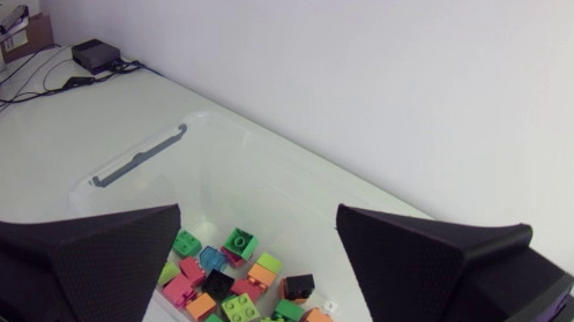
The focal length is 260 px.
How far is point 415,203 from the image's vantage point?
0.500 meters

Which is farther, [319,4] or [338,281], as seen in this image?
[319,4]

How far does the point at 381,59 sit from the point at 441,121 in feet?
0.485

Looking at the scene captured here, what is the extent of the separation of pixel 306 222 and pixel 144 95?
564 mm

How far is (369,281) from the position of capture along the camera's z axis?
0.263 feet

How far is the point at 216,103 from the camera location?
0.633 m

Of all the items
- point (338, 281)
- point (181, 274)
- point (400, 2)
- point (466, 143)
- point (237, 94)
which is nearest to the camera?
point (181, 274)

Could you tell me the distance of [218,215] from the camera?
35.4cm

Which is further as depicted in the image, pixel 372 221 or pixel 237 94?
pixel 237 94

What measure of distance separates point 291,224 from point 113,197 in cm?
19.1

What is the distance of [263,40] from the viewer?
1.585 feet

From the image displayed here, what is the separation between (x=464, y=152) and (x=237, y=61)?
49.7 centimetres

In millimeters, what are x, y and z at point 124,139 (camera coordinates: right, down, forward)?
(-338, -42, 471)

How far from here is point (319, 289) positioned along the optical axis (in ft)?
1.036

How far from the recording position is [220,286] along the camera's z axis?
0.931 ft

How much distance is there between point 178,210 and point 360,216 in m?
0.070

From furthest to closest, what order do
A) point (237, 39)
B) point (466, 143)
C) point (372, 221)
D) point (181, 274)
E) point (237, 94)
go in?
point (237, 94)
point (237, 39)
point (466, 143)
point (181, 274)
point (372, 221)

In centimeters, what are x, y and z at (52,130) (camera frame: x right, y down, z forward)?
(-54.8, -6.1, 43.3)

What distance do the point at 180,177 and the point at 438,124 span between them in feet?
1.342

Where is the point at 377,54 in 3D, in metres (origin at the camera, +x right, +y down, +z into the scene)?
(0.153, -0.172, 0.393)

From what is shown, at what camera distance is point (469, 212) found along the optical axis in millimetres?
439

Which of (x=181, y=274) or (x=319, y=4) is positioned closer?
(x=181, y=274)

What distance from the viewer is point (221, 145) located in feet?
0.945
